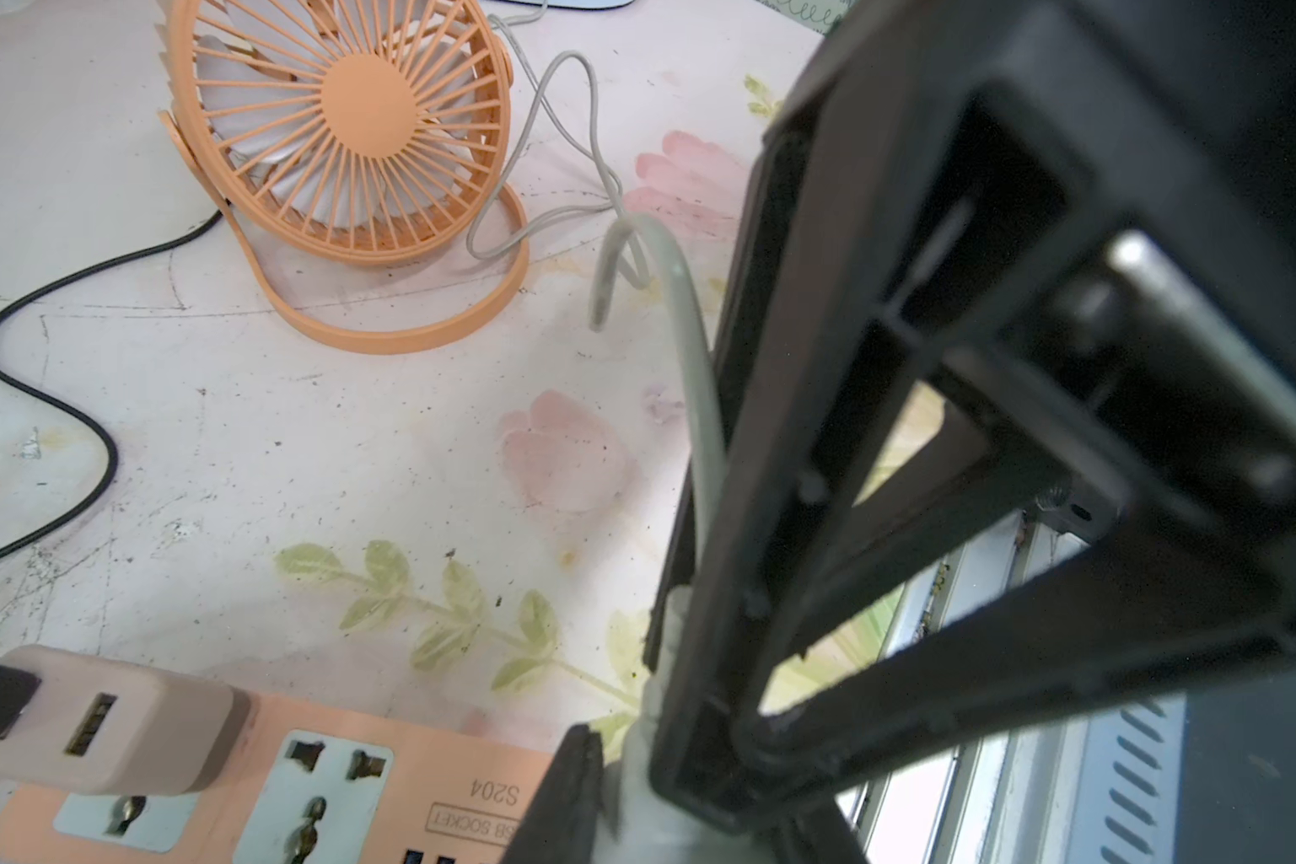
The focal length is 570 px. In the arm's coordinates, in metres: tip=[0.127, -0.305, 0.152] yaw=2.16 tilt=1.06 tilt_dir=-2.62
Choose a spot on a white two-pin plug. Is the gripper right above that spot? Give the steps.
White two-pin plug: at (661, 844)
Going straight down, the gripper lands at: (679, 754)
Gap right in the image ≈ -0.006 m
Gap up in the image ≈ -0.012 m
Image right, in the arm's axes = (cos(yaw), sin(yaw)) = (cos(2.16), sin(2.16)) = (-0.556, 0.831)
Image up, in the arm's axes = (-sin(yaw), cos(yaw)) = (-0.831, -0.556)
Move = gap right × image right + gap up × image up = -0.006 × (-0.556, 0.831) + (-0.012) × (-0.831, -0.556) = (0.013, 0.002) m
Goal = tip + move = (0.127, -0.305) + (0.013, 0.002) = (0.140, -0.303) m
Distance to move = √(0.013² + 0.002²) = 0.013 m
Lined up (within 0.02 m)? 0.013 < 0.02, so yes
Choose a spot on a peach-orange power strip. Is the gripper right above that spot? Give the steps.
Peach-orange power strip: at (415, 764)
Going straight down, the gripper lands at: (679, 754)
Gap right in the image ≈ -0.071 m
Gap up in the image ≈ 0.007 m
Image right, in the arm's axes = (cos(yaw), sin(yaw)) = (cos(2.16), sin(2.16)) = (-0.556, 0.831)
Image up, in the arm's axes = (-sin(yaw), cos(yaw)) = (-0.831, -0.556)
Move = gap right × image right + gap up × image up = -0.071 × (-0.556, 0.831) + 0.007 × (-0.831, -0.556) = (0.034, -0.063) m
Goal = tip + move = (0.127, -0.305) + (0.034, -0.063) = (0.161, -0.368) m
Distance to move = √(0.034² + (-0.063)²) = 0.072 m
Lined up (within 0.02 m)? 0.072 ≥ 0.02, so no
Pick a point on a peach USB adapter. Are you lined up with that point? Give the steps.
Peach USB adapter: at (100, 721)
Going straight down, the gripper lands at: (679, 754)
Gap right in the image ≈ -0.133 m
Gap up in the image ≈ 0.011 m
Image right, in the arm's axes = (cos(yaw), sin(yaw)) = (cos(2.16), sin(2.16)) = (-0.556, 0.831)
Image up, in the arm's axes = (-sin(yaw), cos(yaw)) = (-0.831, -0.556)
Move = gap right × image right + gap up × image up = -0.133 × (-0.556, 0.831) + 0.011 × (-0.831, -0.556) = (0.065, -0.117) m
Goal = tip + move = (0.127, -0.305) + (0.065, -0.117) = (0.192, -0.422) m
Distance to move = √(0.065² + (-0.117)²) = 0.134 m
Lined up (within 0.02 m)? 0.134 ≥ 0.02, so no
